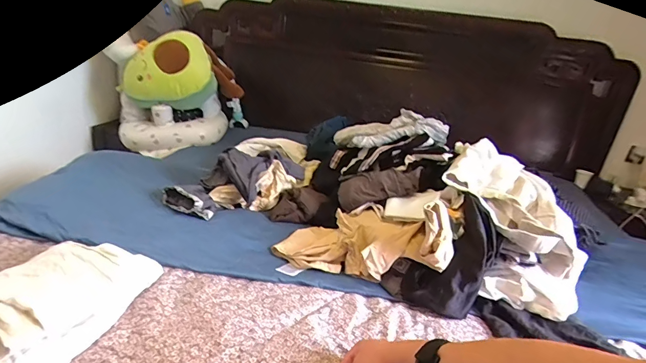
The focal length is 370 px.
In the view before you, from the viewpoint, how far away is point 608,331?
698 millimetres

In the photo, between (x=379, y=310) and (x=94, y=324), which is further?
(x=379, y=310)

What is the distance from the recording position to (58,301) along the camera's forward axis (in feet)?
1.793

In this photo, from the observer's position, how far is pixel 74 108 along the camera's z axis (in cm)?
157.4

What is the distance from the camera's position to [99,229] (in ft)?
2.607

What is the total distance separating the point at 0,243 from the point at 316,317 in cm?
66.3

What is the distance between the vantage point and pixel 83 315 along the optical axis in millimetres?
571

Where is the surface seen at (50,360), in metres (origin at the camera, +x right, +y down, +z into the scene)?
(-0.380, 0.250, 0.511)

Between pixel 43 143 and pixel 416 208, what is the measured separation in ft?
5.007

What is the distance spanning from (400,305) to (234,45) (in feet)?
5.061

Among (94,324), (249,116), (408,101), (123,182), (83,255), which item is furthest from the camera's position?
(249,116)

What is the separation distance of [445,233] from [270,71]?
1.413m

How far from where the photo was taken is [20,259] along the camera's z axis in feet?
2.390

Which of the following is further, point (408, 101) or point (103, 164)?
point (408, 101)

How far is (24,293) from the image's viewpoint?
1.793 ft

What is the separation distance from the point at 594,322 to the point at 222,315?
706mm

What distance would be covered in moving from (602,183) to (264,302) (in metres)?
1.607

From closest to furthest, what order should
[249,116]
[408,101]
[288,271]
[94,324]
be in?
[94,324] < [288,271] < [408,101] < [249,116]

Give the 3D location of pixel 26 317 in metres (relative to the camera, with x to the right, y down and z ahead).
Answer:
(-0.414, 0.191, 0.511)

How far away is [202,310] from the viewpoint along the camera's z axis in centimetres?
64.9

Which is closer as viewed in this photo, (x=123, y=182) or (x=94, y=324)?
(x=94, y=324)

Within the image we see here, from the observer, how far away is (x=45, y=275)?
1.933 ft

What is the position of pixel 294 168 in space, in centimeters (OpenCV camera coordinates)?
(-8.2, -3.6, 104.2)
